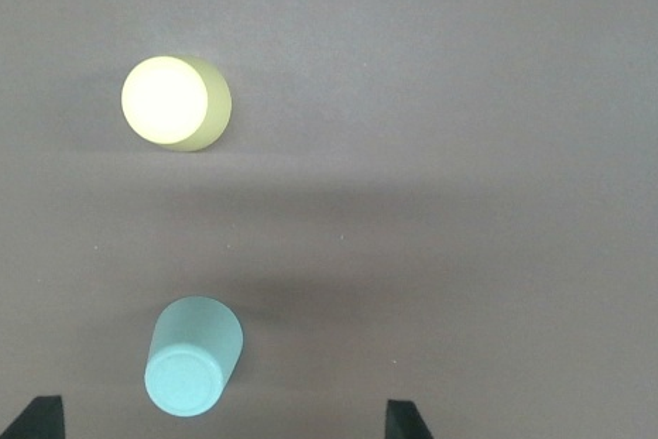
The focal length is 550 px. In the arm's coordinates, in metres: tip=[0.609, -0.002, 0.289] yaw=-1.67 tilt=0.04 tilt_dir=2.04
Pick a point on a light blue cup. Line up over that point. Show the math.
Light blue cup: pixel (198, 338)
Spot straight below the gripper: (261, 237)
Offset right in the picture ~ -0.045 m
Offset up in the picture ~ -0.062 m
Picture right, in the arm's axes = (cos(yaw), sin(yaw)) = (cos(-1.67), sin(-1.67)) = (-0.099, -0.995)
Picture up, in the arm's axes = (-sin(yaw), cos(yaw)) = (0.995, -0.099)
Move = offset right * picture right + offset up * picture up = -0.045 * (-0.099, -0.995) + (-0.062) * (0.995, -0.099) = (-0.057, 0.051) m
New position = tip + move = (0.609, -0.002) + (-0.057, 0.051) = (0.552, 0.049) m
Distance to move = sqrt((-0.057)**2 + 0.051**2) = 0.076 m
Lined up before moving (within 0.02 m)? 0.076 >= 0.02, so no
